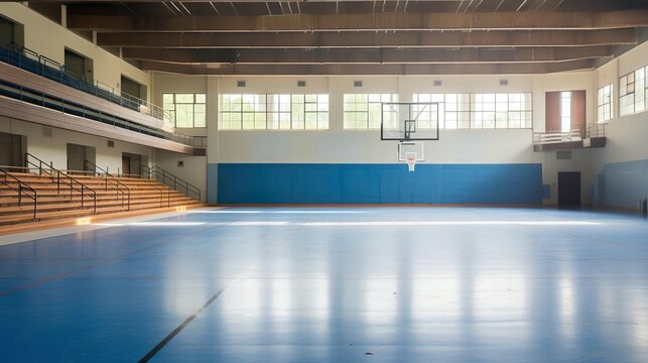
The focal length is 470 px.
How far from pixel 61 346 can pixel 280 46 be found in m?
23.6

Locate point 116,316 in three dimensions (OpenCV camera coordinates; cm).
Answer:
(-237, 154, 532)

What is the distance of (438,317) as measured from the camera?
5289mm

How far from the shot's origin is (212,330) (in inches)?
189

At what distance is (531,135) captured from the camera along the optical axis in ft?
115

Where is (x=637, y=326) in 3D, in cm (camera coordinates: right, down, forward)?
(327, 151, 487)

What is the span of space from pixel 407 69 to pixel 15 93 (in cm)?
2503

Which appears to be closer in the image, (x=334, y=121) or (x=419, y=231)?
(x=419, y=231)

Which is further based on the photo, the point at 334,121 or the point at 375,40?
the point at 334,121

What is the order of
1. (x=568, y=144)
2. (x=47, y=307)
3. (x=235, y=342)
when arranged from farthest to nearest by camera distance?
(x=568, y=144) > (x=47, y=307) > (x=235, y=342)

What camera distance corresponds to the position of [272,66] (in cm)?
3428

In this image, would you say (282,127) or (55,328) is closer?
(55,328)

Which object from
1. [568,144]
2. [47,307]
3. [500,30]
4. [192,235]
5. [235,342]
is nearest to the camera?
[235,342]

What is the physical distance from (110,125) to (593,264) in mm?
22504

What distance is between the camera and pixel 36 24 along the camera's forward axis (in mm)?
21922

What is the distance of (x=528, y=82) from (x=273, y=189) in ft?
68.4

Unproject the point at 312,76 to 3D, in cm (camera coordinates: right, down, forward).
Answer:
(-84, -796, 3525)

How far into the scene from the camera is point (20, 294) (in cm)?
638

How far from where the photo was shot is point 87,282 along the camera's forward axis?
23.5ft

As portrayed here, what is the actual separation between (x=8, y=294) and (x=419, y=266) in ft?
21.3

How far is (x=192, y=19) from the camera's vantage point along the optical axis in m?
23.1

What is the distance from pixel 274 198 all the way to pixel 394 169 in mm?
9463

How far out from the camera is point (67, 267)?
27.9 feet
